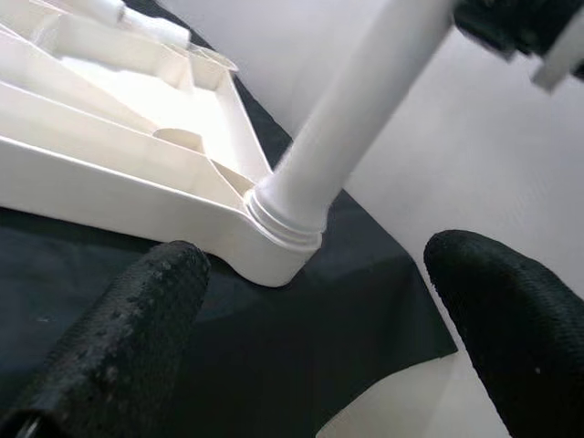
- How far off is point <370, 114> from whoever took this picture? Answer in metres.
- 0.20 m
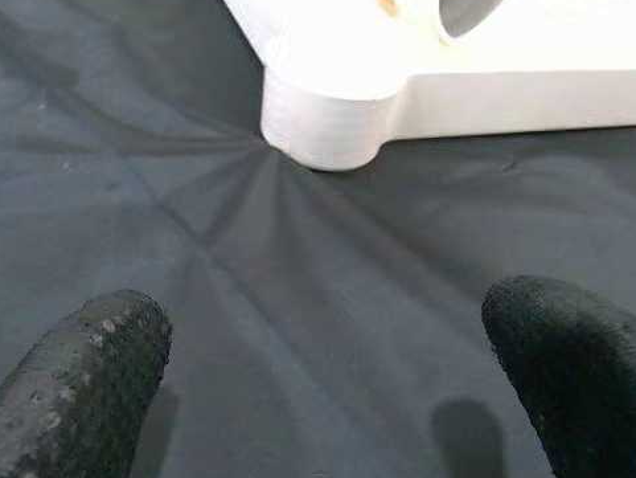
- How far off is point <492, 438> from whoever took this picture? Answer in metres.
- 0.13 m
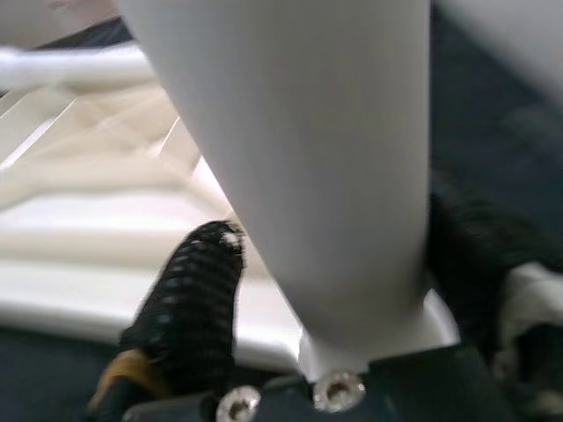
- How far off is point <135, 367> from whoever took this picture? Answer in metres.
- 0.06 m
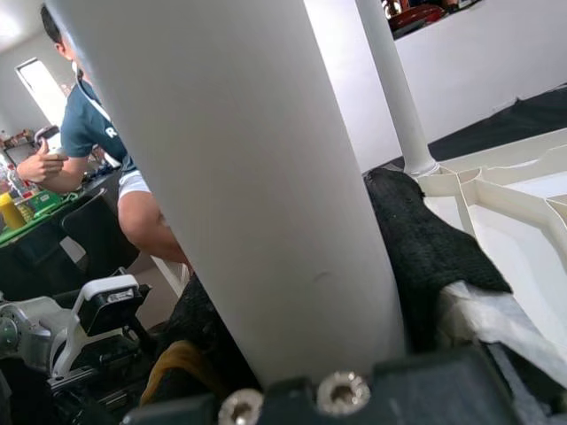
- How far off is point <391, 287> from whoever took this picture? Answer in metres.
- 0.06 m
